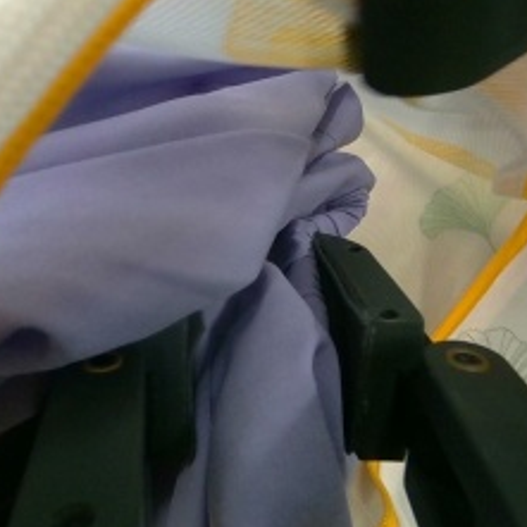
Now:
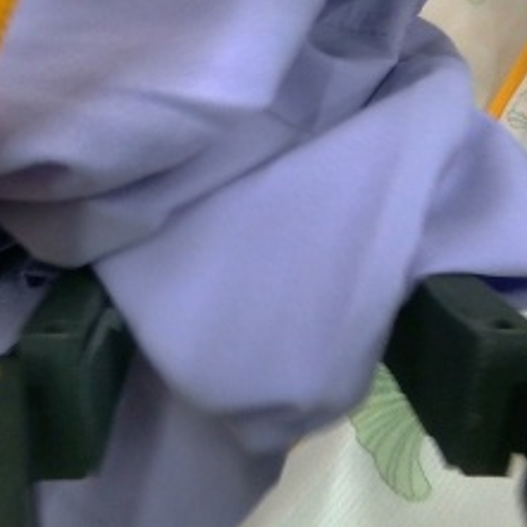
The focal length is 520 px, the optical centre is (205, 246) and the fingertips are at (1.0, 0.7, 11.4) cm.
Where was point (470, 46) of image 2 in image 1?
[418, 279]
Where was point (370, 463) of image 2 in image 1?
out of view
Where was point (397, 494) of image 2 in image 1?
out of view
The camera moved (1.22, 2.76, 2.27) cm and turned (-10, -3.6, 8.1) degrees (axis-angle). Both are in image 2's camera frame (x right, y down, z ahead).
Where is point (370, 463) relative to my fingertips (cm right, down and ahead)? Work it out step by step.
Match in image 1: out of view, so can't triangulate
Depth ~ 13.3 cm
Right of the camera = (x - centre x) * depth / focal length = (370 - 205) * 13.3 / 520 = 4.2 cm
Down from the camera = (y - centre y) * depth / focal length = (463 - 246) * 13.3 / 520 = 5.6 cm
Offset = (right, down, depth) - fingertips = (4.2, 5.6, 13.3) - (1.0, 0.7, 11.4) = (3.2, 4.9, 1.9) cm
If I closed now, would that point be between the fingertips? no
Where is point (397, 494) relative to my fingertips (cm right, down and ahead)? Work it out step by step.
Match in image 1: out of view, so can't triangulate
Depth ~ 13.0 cm
Right of the camera = (x - centre x) * depth / focal length = (397 - 205) * 13.0 / 520 = 4.8 cm
Down from the camera = (y - centre y) * depth / focal length = (494 - 246) * 13.0 / 520 = 6.2 cm
Offset = (right, down, depth) - fingertips = (4.8, 6.2, 13.0) - (1.0, 0.7, 11.4) = (3.8, 5.5, 1.6) cm
If I closed now, would that point be between the fingertips? no
